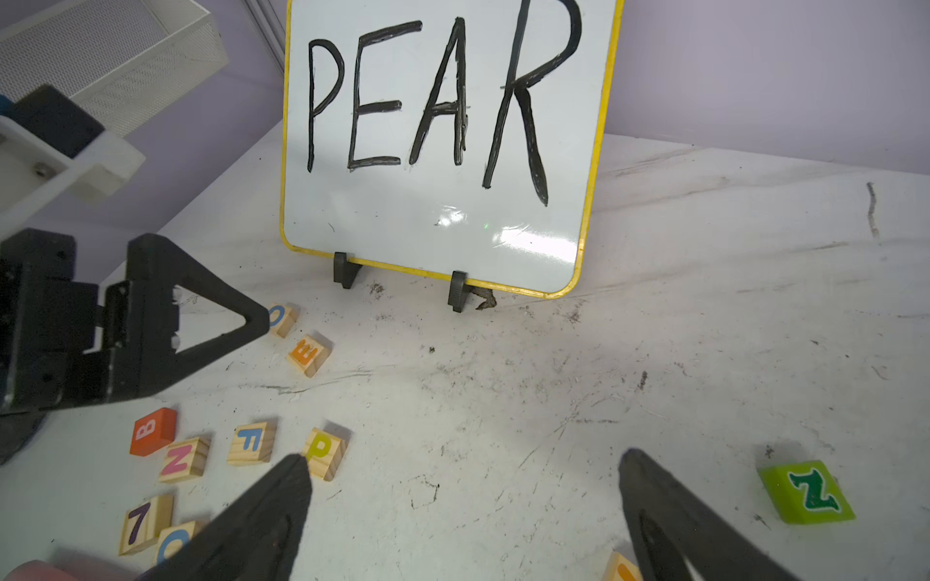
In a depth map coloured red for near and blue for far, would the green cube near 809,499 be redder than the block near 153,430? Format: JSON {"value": "yes"}
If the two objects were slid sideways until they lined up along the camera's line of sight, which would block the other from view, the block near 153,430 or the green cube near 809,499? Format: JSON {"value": "the green cube"}
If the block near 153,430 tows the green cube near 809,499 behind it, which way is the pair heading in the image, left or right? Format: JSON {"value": "left"}
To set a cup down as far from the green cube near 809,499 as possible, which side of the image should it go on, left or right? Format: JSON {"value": "left"}
